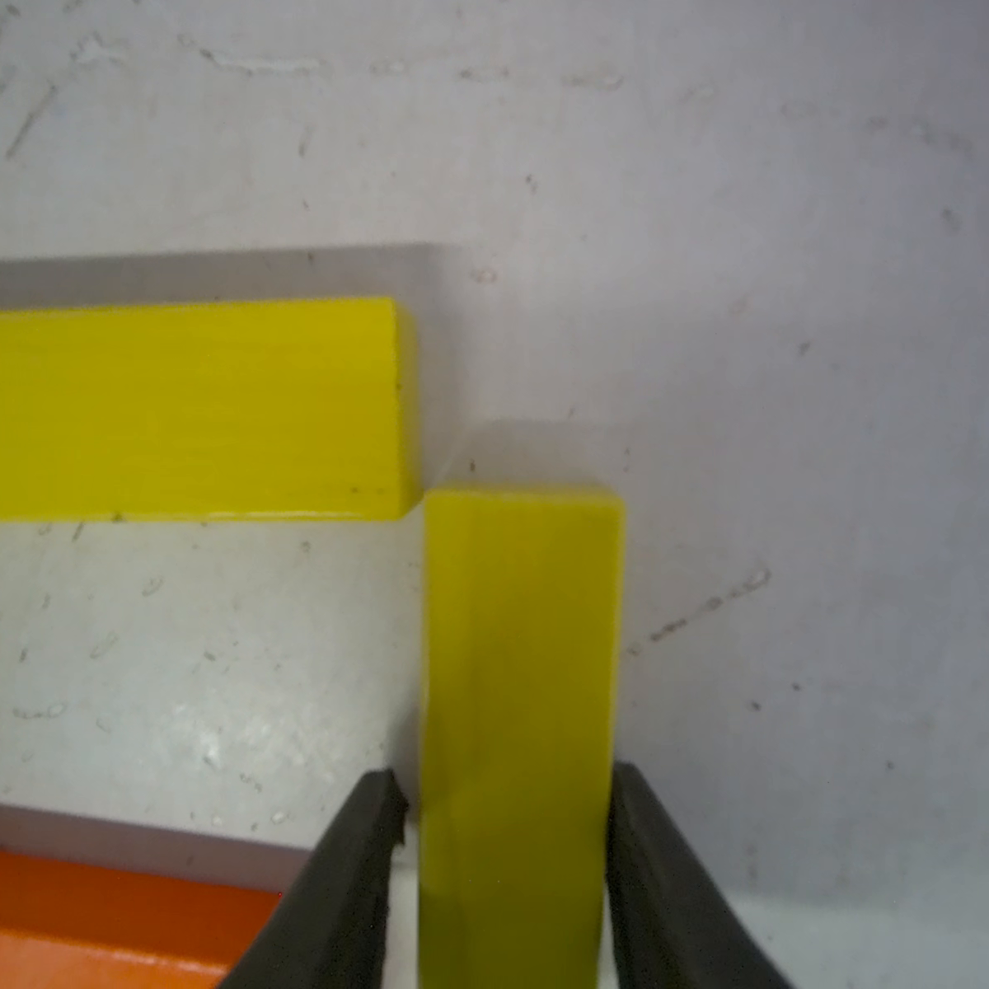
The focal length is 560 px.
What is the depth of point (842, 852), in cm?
9.5
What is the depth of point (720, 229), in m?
0.085
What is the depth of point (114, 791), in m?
0.102
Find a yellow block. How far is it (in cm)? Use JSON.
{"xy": [521, 653], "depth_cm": 7.8}
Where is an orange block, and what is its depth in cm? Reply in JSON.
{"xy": [55, 916], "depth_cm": 9.4}
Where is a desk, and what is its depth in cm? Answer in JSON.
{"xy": [912, 430], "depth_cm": 8.7}
